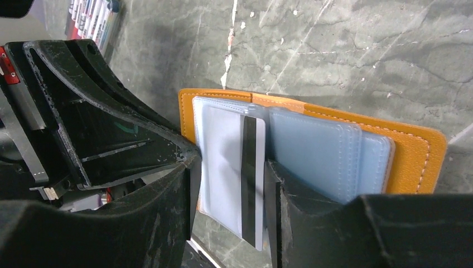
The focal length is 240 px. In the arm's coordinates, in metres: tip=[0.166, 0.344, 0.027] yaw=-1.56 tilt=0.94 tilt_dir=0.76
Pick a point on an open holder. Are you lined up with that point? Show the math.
Open holder: pixel (413, 162)
Where the gripper would land if lowered straight down: (237, 161)
Gap right in the picture ≈ 0.088 m
Gap up in the picture ≈ 0.019 m
Picture right, in the arm's axes = (cos(yaw), sin(yaw)) = (cos(-1.56), sin(-1.56)) = (0.011, -1.000)
Picture up, in the arm's axes = (-sin(yaw), cos(yaw)) = (1.000, 0.011)
Move = gap right × picture right + gap up × picture up = 0.088 × (0.011, -1.000) + 0.019 × (1.000, 0.011) = (0.020, -0.088) m
Goal = tip + move = (0.166, 0.344) + (0.020, -0.088) = (0.186, 0.256) m
Distance to move = √(0.020² + (-0.088)²) = 0.090 m
Lined up (within 0.02 m)? 0.090 ≥ 0.02, so no
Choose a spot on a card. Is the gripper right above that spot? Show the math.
Card: pixel (226, 140)
Where the gripper would land if lowered straight down: (237, 161)
Gap right in the picture ≈ -0.010 m
Gap up in the picture ≈ 0.012 m
Picture right, in the arm's axes = (cos(yaw), sin(yaw)) = (cos(-1.56), sin(-1.56)) = (0.011, -1.000)
Picture up, in the arm's axes = (-sin(yaw), cos(yaw)) = (1.000, 0.011)
Move = gap right × picture right + gap up × picture up = -0.010 × (0.011, -1.000) + 0.012 × (1.000, 0.011) = (0.012, 0.010) m
Goal = tip + move = (0.166, 0.344) + (0.012, 0.010) = (0.178, 0.354) m
Distance to move = √(0.012² + 0.010²) = 0.016 m
Lined up (within 0.02 m)? 0.016 < 0.02, so yes
